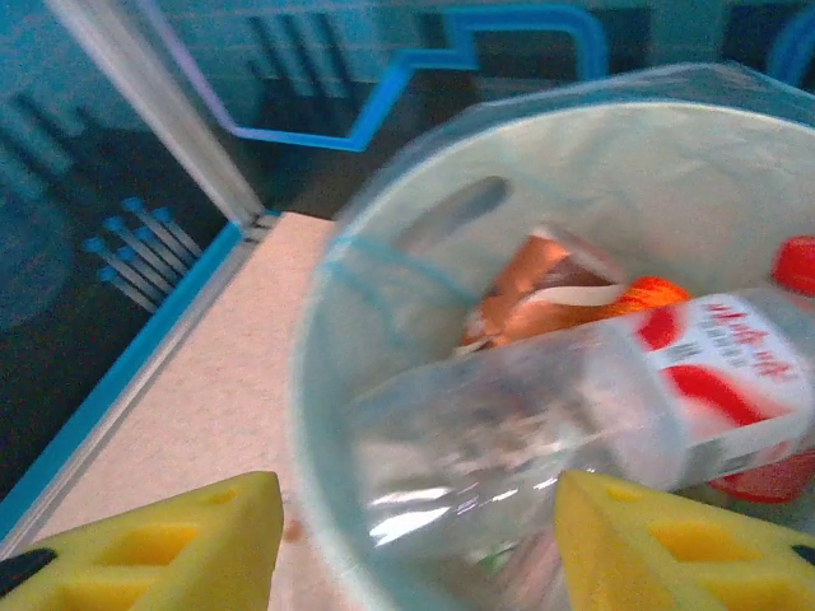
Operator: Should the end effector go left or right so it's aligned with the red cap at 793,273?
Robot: Right, no doubt.
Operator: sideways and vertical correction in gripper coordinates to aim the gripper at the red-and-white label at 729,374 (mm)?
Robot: The gripper should go 106 millimeters right and 21 millimeters down.
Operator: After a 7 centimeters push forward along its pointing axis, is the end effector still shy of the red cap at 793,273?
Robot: yes
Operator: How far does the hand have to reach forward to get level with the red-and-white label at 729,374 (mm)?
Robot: Close to 73 millimeters.
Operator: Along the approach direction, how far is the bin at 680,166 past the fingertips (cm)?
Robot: Around 20.2 centimeters forward.
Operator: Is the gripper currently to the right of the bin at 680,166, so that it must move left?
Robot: no
